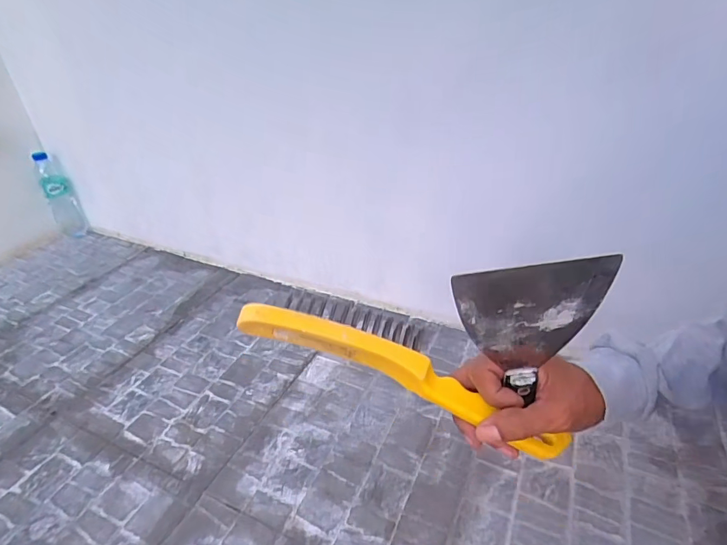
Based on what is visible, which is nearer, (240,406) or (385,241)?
(240,406)

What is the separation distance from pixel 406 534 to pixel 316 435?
0.179 metres

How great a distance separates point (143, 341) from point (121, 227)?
1.510ft

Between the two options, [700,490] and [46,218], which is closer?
[700,490]

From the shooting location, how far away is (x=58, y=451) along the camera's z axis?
608 mm

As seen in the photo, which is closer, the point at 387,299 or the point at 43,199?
the point at 387,299

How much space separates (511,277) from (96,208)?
118.4 centimetres

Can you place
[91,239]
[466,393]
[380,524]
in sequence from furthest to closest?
[91,239] > [380,524] > [466,393]

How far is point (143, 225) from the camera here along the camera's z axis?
3.544ft

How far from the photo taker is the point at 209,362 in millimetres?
745

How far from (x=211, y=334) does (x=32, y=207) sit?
2.230 feet

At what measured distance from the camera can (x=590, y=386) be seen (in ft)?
1.051

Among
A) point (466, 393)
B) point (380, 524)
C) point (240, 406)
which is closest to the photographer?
point (466, 393)

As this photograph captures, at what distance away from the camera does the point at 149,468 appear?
1.898ft

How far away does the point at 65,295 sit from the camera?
0.942 m

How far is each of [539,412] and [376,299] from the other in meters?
0.569

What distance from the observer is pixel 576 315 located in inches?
10.99

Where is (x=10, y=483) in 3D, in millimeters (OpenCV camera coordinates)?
(-469, 281, 568)

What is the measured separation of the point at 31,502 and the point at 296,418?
1.125 feet

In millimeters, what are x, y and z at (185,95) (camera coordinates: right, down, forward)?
(-320, -317, 766)

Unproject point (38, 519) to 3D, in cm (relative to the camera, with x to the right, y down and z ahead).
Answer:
(-39.9, 30.4, 52.6)

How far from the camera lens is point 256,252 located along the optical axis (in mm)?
929

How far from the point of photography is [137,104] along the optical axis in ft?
2.836
